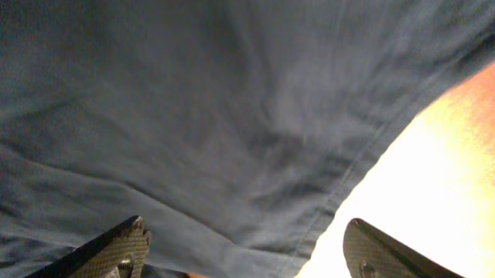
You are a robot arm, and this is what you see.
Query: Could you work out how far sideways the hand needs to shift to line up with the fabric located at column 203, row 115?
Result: 0.029 m to the left, more or less.
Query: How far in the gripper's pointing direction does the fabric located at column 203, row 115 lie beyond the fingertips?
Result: About 0.090 m along the axis.
